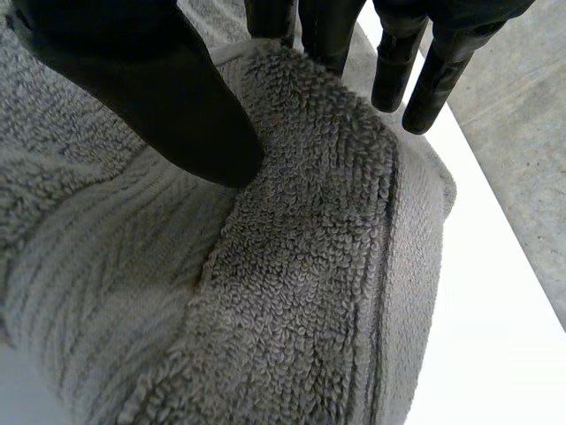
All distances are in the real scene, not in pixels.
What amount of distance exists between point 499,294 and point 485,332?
6.6 cm

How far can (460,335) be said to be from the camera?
12.29 inches

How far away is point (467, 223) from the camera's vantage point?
40.4 centimetres

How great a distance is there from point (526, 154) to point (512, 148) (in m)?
0.021

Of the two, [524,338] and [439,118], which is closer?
[524,338]

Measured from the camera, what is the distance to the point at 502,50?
527 millimetres

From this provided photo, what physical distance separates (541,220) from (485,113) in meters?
0.181

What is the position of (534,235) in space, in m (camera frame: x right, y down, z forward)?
(0.349, 0.036, 0.473)

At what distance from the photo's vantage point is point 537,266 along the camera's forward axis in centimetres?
46.6

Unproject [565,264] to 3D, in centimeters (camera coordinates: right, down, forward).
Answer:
(36.9, 7.1, 44.6)

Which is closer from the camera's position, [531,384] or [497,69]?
[531,384]

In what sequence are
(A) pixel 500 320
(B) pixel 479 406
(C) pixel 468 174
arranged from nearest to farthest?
1. (B) pixel 479 406
2. (A) pixel 500 320
3. (C) pixel 468 174

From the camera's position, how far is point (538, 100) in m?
0.486

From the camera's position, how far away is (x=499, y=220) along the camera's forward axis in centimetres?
47.5

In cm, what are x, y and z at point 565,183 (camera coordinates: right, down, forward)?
(37.6, -3.4, 45.4)

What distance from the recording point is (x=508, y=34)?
1.713ft

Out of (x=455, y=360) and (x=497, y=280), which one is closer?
(x=455, y=360)

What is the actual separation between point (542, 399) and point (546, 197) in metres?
0.261

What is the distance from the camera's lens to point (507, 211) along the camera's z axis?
1.638ft

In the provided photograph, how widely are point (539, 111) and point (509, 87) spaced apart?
0.058m

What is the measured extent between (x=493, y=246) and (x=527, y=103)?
9.10 inches

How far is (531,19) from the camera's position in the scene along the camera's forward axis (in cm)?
50.3

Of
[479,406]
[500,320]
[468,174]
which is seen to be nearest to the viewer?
[479,406]
